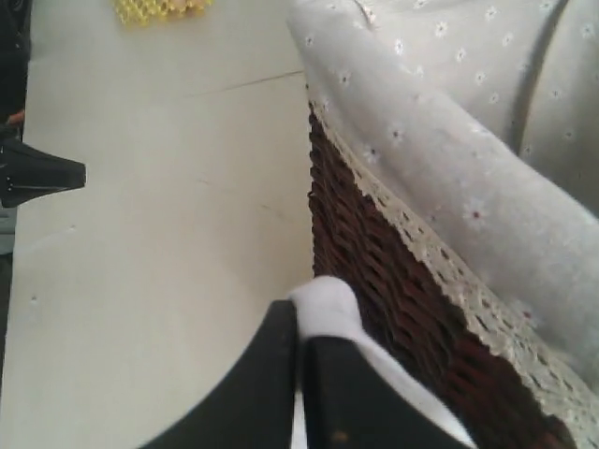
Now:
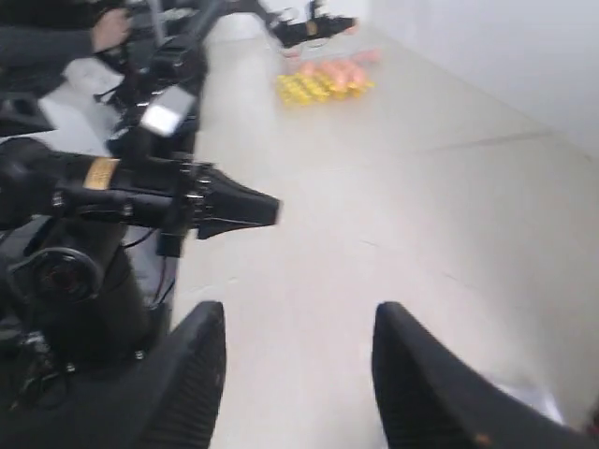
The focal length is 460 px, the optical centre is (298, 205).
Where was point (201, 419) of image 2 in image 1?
on the gripper
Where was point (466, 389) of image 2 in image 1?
on the gripper
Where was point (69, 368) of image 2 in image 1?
out of view
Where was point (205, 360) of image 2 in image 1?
on the gripper
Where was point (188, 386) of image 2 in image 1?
on the gripper
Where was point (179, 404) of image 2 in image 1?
on the gripper
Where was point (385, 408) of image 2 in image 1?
on the gripper
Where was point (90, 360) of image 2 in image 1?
out of view
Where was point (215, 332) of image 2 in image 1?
on the gripper
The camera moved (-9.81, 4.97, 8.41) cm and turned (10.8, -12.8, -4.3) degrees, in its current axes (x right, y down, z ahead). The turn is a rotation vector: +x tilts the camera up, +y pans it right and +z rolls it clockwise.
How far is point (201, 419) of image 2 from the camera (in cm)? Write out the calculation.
Match in image 1: it moves with the camera, so can't triangulate
Depth ≈ 9.5 cm
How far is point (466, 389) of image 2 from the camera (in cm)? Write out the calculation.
Match in image 1: it moves with the camera, so can't triangulate
Depth ≈ 7.7 cm
